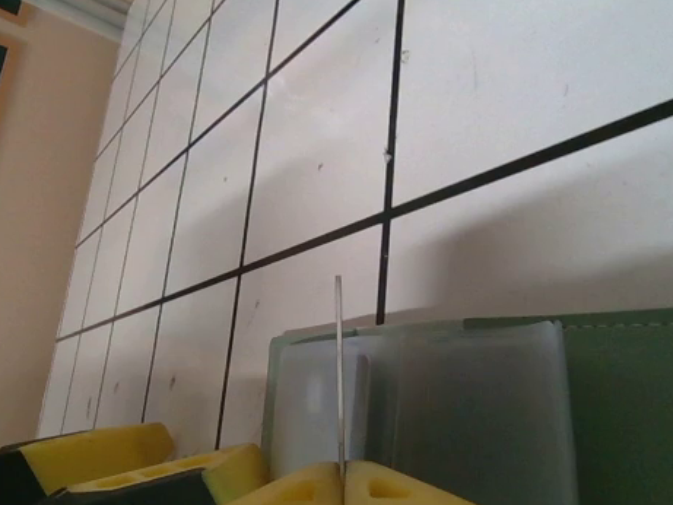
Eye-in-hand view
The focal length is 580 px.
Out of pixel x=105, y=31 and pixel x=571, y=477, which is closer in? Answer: Pixel x=571, y=477
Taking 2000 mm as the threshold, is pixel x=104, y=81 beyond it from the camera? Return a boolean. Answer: False
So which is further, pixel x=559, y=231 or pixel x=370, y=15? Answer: Pixel x=370, y=15
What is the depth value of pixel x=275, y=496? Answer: 76 mm
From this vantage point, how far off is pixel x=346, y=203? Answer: 203 mm
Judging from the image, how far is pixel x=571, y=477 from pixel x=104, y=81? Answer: 757 mm
